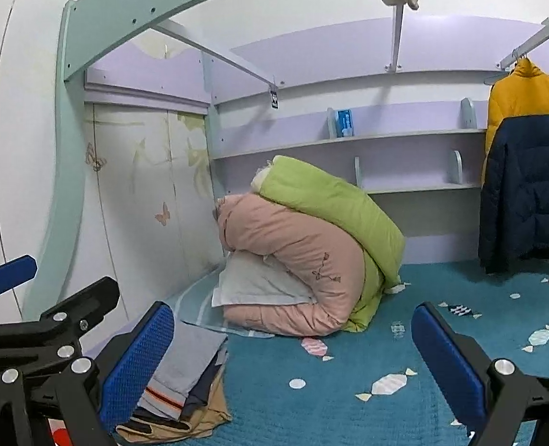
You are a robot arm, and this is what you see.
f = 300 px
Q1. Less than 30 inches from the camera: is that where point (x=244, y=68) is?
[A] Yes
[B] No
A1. [B] No

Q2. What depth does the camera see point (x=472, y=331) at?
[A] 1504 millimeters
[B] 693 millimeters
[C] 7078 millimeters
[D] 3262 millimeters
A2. [B] 693 millimeters

